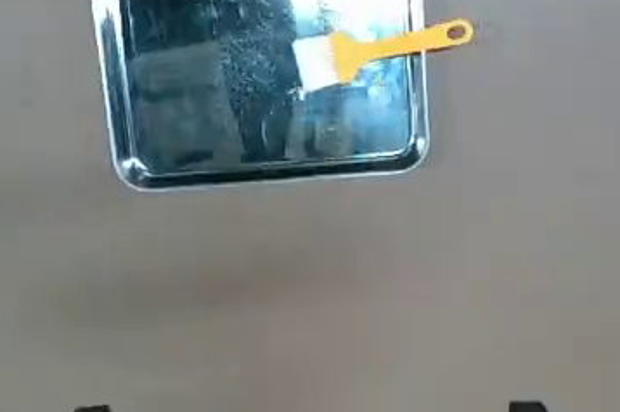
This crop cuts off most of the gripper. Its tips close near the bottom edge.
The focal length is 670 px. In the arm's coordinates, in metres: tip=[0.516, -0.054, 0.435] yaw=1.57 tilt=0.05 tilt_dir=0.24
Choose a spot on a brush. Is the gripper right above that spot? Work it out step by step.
Brush: pixel (329, 57)
Going straight down, the gripper lands at: (339, 154)
Gap right in the image ≈ -0.007 m
Gap up in the image ≈ 0.082 m
Image right, in the arm's axes = (cos(yaw), sin(yaw)) = (cos(1.57), sin(1.57)) = (0.001, 1.000)
Image up, in the arm's axes = (-sin(yaw), cos(yaw)) = (-1.000, 0.001)
Move = gap right · image right + gap up · image up = -0.007 · (0.001, 1.000) + 0.082 · (-1.000, 0.001) = (-0.082, -0.007) m
Target = tip + move = (0.516, -0.054) + (-0.082, -0.007) = (0.434, -0.061) m
Distance to move = √((-0.082)² + (-0.007)²) = 0.082 m
Lined up (within 0.02 m)? 0.082 ≥ 0.02, so no
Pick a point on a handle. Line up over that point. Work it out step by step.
Handle: pixel (458, 32)
Going straight down, the gripper lands at: (339, 154)
Gap right in the image ≈ 0.099 m
Gap up in the image ≈ 0.102 m
Image right, in the arm's axes = (cos(yaw), sin(yaw)) = (cos(1.57), sin(1.57)) = (0.001, 1.000)
Image up, in the arm's axes = (-sin(yaw), cos(yaw)) = (-1.000, 0.001)
Move = gap right · image right + gap up · image up = 0.099 · (0.001, 1.000) + 0.102 · (-1.000, 0.001) = (-0.102, 0.099) m
Target = tip + move = (0.516, -0.054) + (-0.102, 0.099) = (0.414, 0.045) m
Distance to move = √((-0.102)² + 0.099²) = 0.142 m
Already lined up (within 0.02 m)? 0.142 ≥ 0.02, so no
